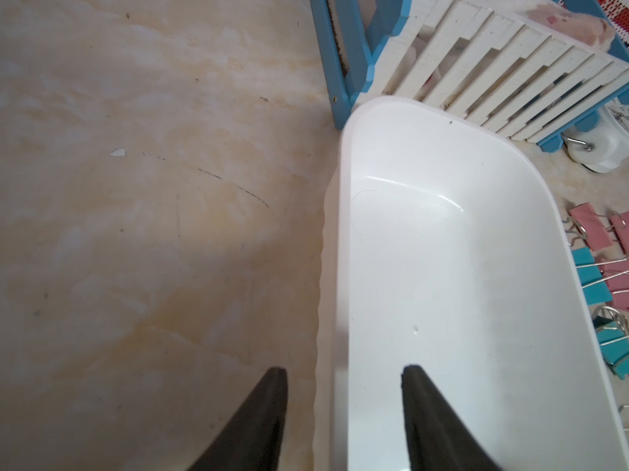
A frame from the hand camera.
### Does the point at <189, 364> fall at a range of less than 80 millimeters from the camera?
A) No
B) Yes
A

### What's the camera depth reading for the point at <541, 411>?
A) 156 millimeters
B) 48 millimeters
C) 27 millimeters
D) 86 millimeters
A

### Tell me the distance from the viewpoint to the point at <180, 106>.
A) 130 millimeters
B) 183 millimeters
B

### Tell me which of the point at <548, 168> and the point at <52, 308> sits nearer to the lens.
A) the point at <52, 308>
B) the point at <548, 168>
A

### What's the distance to the point at <578, 440> from the camera position?
A) 264 millimeters
B) 137 millimeters
B

### Calculate the distance from the point at <98, 157> to the point at <578, 440>.
A) 309 millimeters
B) 597 millimeters
A

### Guess how far the point at <98, 157> is from the lens.
A) 72 millimeters
B) 159 millimeters
C) 107 millimeters
D) 237 millimeters
B

